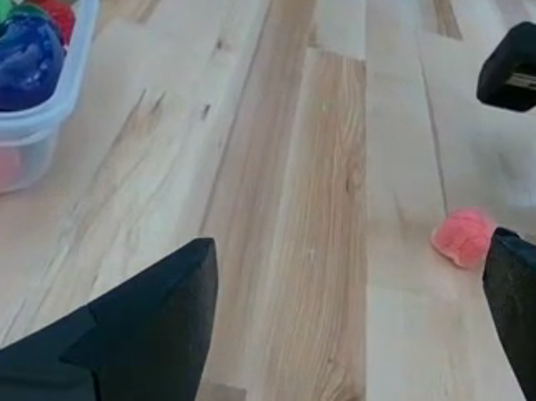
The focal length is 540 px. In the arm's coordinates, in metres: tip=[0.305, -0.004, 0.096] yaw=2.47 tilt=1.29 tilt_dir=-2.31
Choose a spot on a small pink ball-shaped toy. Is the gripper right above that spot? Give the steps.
Small pink ball-shaped toy: at (461, 240)
Spot straight below the gripper: below the picture
Error right in the picture ~ 0.089 m
Error up in the picture ~ 0.109 m
Picture right, in the arm's axes = (cos(yaw), sin(yaw)) = (cos(2.47), sin(2.47)) = (-0.783, 0.622)
Picture up, in the arm's axes = (-sin(yaw), cos(yaw)) = (-0.622, -0.783)
Move = error right * picture right + error up * picture up = 0.089 * (-0.783, 0.622) + 0.109 * (-0.622, -0.783) = (-0.137, -0.030) m
Goal = tip + move = (0.305, -0.004) + (-0.137, -0.030) = (0.168, -0.034) m
Length of the move = sqrt((-0.137)**2 + (-0.030)**2) = 0.140 m
Lined up (within 0.02 m)? 0.140 >= 0.02, so no
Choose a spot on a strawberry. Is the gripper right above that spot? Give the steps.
Strawberry: at (65, 15)
Spot straight below the gripper: below the picture
Error right in the picture ~ -0.116 m
Error up in the picture ~ 0.177 m
Picture right, in the arm's axes = (cos(yaw), sin(yaw)) = (cos(2.47), sin(2.47)) = (-0.783, 0.622)
Picture up, in the arm's axes = (-sin(yaw), cos(yaw)) = (-0.622, -0.783)
Move = error right * picture right + error up * picture up = -0.116 * (-0.783, 0.622) + 0.177 * (-0.622, -0.783) = (-0.019, -0.211) m
Goal = tip + move = (0.305, -0.004) + (-0.019, -0.211) = (0.286, -0.215) m
Length of the move = sqrt((-0.019)**2 + (-0.211)**2) = 0.212 m
Lined up (within 0.02 m)? 0.212 >= 0.02, so no
